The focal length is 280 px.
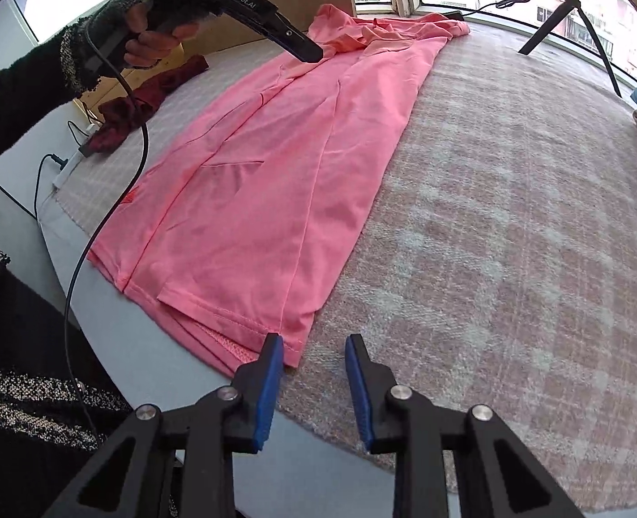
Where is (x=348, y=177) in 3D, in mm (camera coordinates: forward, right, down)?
(179, 20, -55)

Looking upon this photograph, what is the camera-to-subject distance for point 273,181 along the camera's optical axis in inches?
7.67

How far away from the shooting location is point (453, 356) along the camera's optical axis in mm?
117

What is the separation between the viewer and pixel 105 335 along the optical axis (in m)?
0.175

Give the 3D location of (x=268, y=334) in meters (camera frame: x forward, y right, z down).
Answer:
(0.120, -0.023, 0.034)

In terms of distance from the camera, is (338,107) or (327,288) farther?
(338,107)

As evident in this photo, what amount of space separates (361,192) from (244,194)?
8.7 centimetres

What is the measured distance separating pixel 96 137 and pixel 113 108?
0.076m

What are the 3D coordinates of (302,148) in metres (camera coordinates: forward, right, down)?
(0.204, -0.012, -0.087)

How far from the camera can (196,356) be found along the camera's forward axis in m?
0.148

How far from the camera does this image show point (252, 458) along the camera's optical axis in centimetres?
11.5

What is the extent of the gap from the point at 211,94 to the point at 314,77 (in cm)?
17.5

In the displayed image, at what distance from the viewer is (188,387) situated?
0.137m

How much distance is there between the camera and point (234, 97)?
29.8 cm

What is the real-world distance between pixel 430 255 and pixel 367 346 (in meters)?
0.060

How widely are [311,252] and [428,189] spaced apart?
8.5cm

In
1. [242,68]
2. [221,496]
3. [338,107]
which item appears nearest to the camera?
[221,496]

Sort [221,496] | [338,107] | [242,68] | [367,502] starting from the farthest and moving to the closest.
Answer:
1. [242,68]
2. [338,107]
3. [367,502]
4. [221,496]

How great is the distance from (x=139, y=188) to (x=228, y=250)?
0.569ft

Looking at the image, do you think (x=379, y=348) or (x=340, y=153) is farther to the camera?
(x=340, y=153)

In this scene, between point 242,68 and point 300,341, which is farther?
point 242,68

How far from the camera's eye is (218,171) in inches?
8.92

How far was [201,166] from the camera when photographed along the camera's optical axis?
9.53 inches
